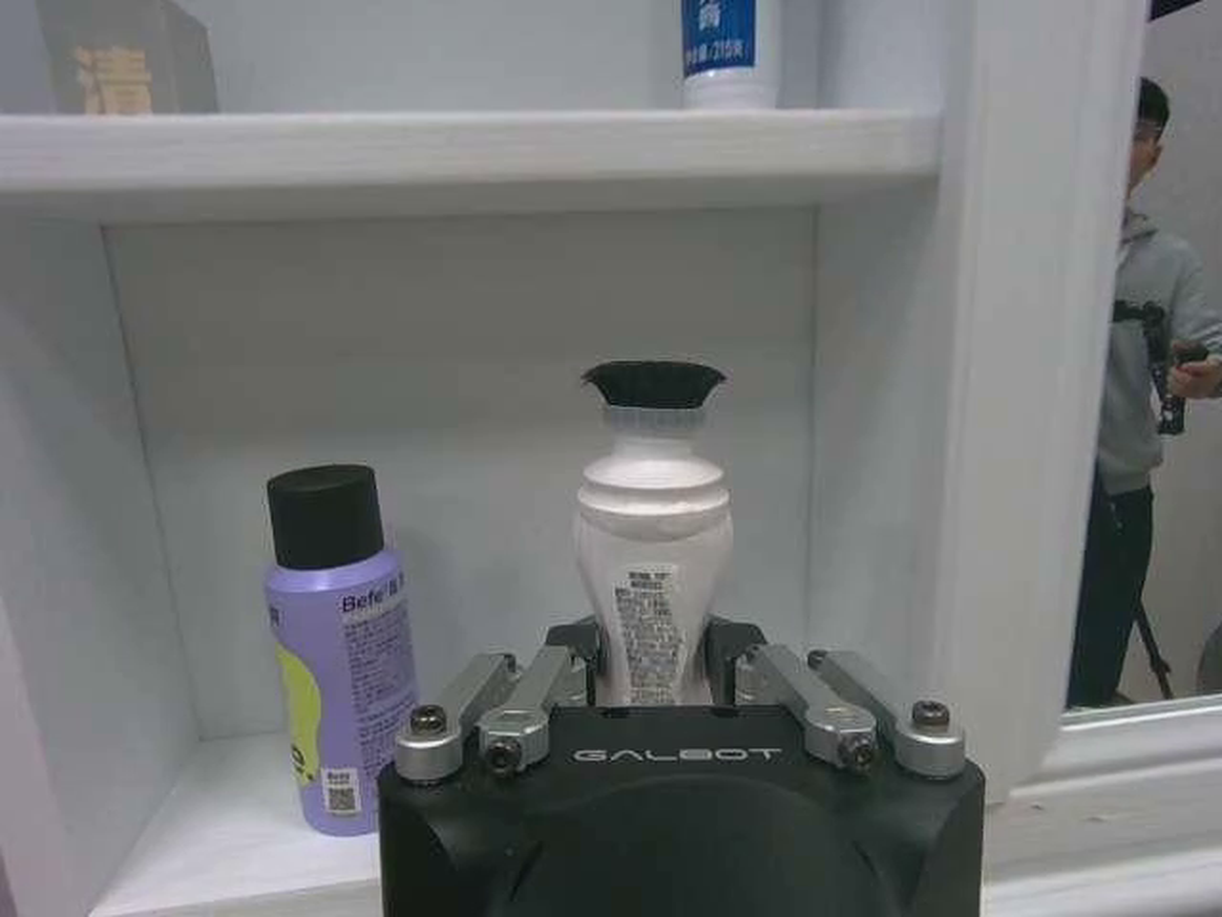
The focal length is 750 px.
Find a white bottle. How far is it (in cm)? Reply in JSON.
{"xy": [732, 37], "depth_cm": 24.8}
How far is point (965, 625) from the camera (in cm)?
22.4
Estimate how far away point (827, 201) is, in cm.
27.4
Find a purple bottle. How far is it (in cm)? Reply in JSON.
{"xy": [337, 600], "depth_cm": 23.4}
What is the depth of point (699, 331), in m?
0.305
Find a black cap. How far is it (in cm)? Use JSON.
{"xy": [325, 507], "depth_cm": 23.4}
